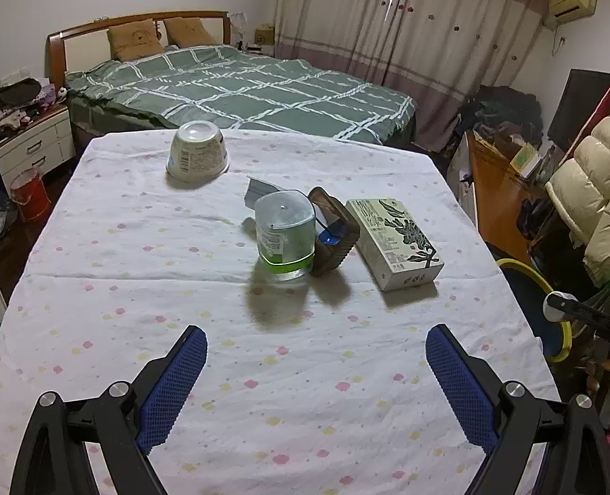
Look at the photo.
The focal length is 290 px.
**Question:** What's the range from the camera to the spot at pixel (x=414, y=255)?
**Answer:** About 28.7 cm

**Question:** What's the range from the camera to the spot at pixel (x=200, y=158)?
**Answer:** About 34.4 cm

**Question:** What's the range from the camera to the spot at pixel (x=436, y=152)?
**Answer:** About 271.8 cm

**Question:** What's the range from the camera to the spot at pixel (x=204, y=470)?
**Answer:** About 14.0 cm

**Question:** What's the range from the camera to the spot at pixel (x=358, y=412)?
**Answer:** About 19.2 cm

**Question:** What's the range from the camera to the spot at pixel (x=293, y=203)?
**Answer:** About 24.1 cm

